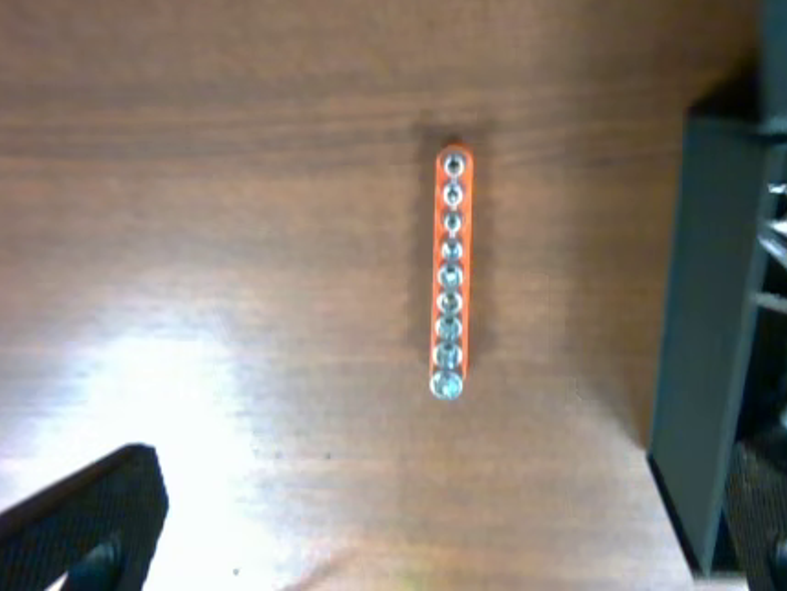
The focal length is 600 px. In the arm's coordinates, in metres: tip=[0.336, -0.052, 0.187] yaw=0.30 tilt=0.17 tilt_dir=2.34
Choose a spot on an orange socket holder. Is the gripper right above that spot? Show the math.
Orange socket holder: pixel (450, 373)
Spot straight below the gripper: (480, 210)
Error right in the picture ≈ -0.011 m
Error up in the picture ≈ -0.077 m
Picture right, in the arm's axes = (cos(yaw), sin(yaw)) = (cos(0.30), sin(0.30)) = (0.955, 0.296)
Picture up, in the arm's axes = (-sin(yaw), cos(yaw)) = (-0.296, 0.955)
Move = error right × picture right + error up × picture up = -0.011 × (0.955, 0.296) + (-0.077) × (-0.296, 0.955) = (0.012, -0.077) m
Target = tip + move = (0.336, -0.052) + (0.012, -0.077) = (0.348, -0.129) m
Length of the move = √(0.012² + (-0.077)²) = 0.078 m
Lined up (within 0.02 m)? 0.078 ≥ 0.02, so no
